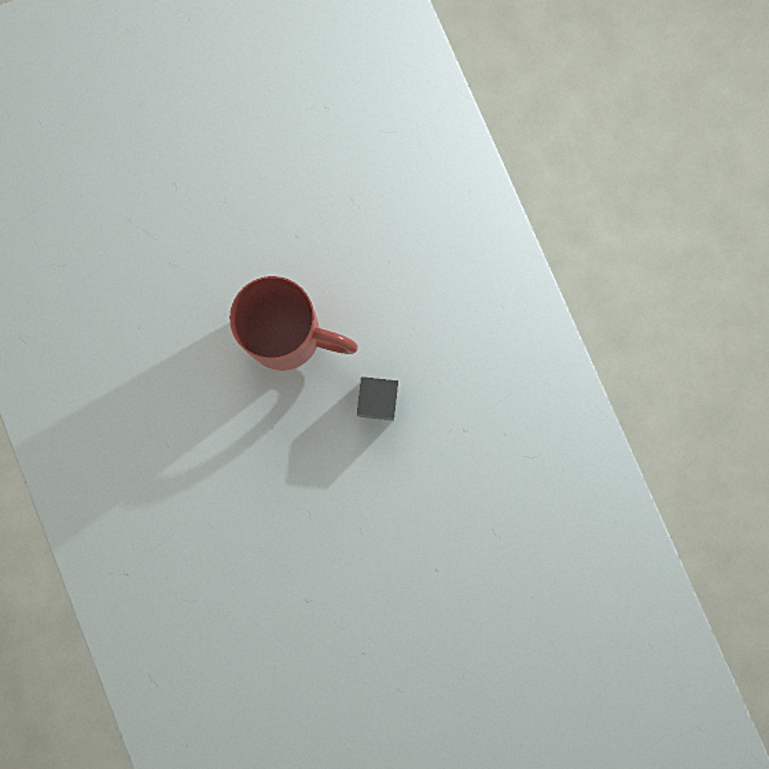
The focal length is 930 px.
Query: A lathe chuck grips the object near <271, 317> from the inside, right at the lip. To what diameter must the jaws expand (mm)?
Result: 67 millimetres
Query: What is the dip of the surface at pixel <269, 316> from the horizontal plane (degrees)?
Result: 0°
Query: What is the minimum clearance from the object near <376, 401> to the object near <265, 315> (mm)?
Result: 21 millimetres
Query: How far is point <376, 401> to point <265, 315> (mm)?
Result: 133 millimetres
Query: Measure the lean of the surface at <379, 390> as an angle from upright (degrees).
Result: 90°
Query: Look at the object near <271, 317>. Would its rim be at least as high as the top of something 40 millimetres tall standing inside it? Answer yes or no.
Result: yes
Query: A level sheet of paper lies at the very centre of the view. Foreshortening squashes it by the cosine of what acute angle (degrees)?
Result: 6°
